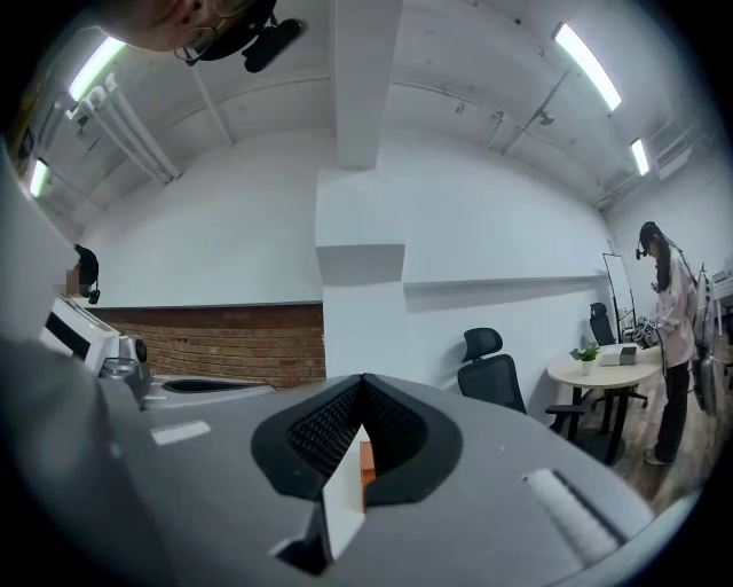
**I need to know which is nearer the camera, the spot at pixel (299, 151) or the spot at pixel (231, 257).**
the spot at pixel (231, 257)

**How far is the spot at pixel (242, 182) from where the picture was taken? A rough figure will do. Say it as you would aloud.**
one hundred six centimetres

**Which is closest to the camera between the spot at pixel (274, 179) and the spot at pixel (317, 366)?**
the spot at pixel (317, 366)

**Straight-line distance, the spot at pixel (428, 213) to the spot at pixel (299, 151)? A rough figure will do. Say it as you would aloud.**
one hundred eighteen centimetres

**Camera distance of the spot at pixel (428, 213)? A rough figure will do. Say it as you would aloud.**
one hundred six centimetres

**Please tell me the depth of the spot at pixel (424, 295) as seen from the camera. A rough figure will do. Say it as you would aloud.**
one hundred eight centimetres

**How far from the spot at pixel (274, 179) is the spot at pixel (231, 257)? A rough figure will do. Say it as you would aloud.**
sixty-six centimetres

